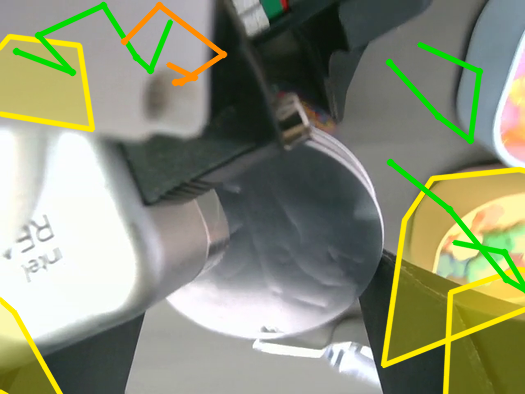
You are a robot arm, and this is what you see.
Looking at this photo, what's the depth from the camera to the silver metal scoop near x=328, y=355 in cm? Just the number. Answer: 29.0
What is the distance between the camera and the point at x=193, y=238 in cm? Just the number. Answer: 4.3
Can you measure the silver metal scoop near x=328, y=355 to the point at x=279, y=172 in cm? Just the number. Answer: 25.3
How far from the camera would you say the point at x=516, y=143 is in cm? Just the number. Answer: 18.5
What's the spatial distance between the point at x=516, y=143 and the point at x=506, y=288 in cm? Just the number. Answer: 12.2
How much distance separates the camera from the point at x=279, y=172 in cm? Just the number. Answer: 9.3
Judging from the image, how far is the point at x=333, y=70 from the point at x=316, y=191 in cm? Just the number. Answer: 7.0
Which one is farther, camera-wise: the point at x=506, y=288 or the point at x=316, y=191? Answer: point at x=506, y=288
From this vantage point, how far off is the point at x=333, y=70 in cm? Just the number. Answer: 13.8
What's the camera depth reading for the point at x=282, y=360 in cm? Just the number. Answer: 34.0
